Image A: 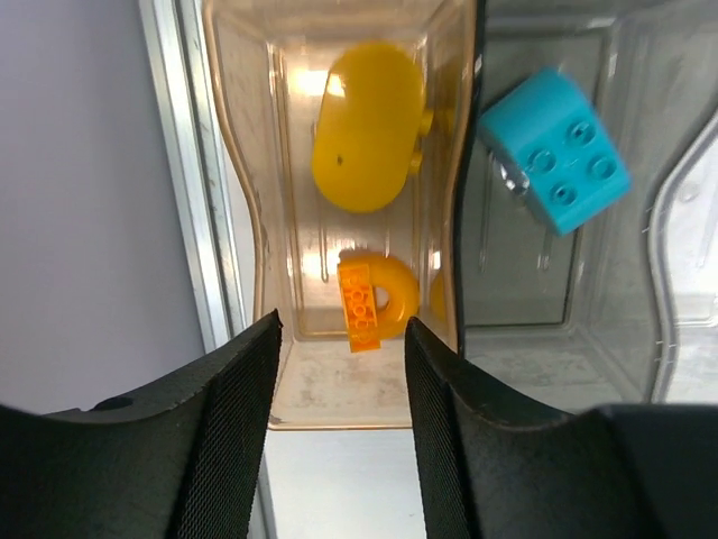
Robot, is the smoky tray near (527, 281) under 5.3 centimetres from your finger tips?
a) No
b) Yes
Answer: a)
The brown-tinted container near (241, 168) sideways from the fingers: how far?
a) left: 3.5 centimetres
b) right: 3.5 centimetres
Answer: a)
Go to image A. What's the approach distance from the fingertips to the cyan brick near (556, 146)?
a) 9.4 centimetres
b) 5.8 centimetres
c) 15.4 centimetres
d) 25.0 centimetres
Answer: b)
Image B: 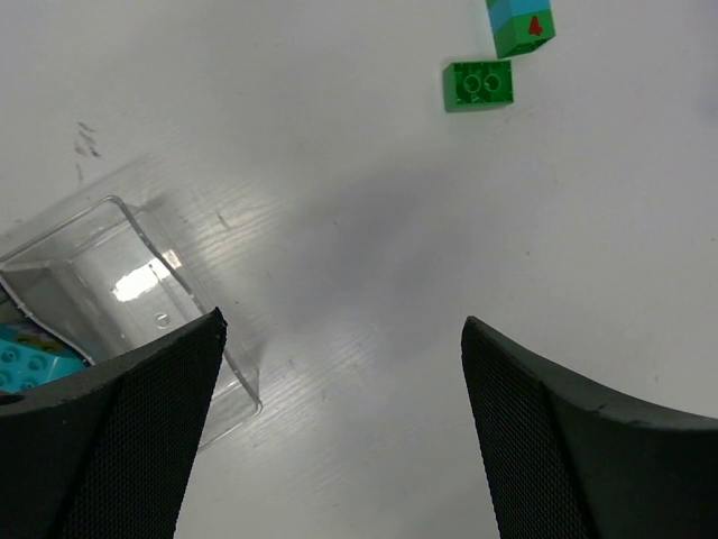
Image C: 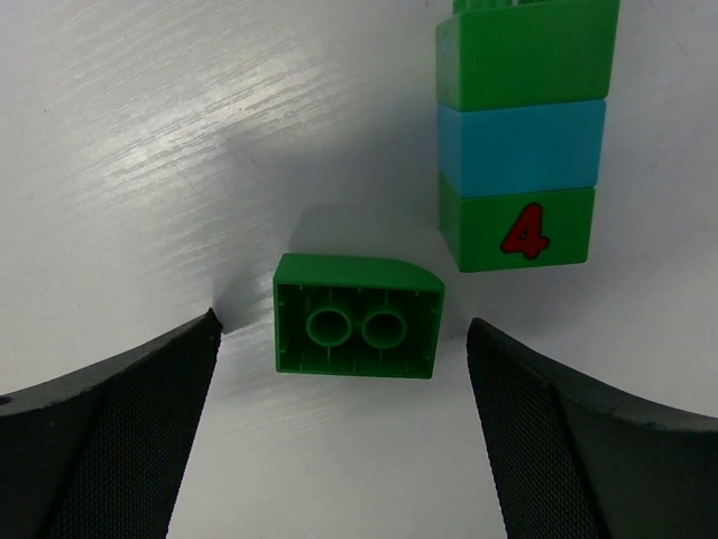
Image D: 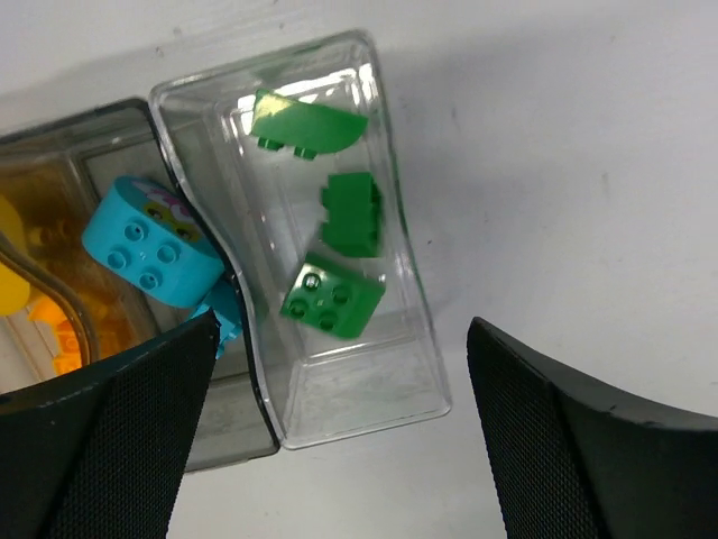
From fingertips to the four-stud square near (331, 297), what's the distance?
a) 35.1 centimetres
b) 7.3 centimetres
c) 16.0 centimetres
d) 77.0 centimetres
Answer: b)
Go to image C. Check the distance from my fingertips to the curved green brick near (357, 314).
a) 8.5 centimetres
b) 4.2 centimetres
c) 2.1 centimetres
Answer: c)
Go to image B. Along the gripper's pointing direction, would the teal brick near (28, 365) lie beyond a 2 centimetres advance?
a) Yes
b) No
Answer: a)
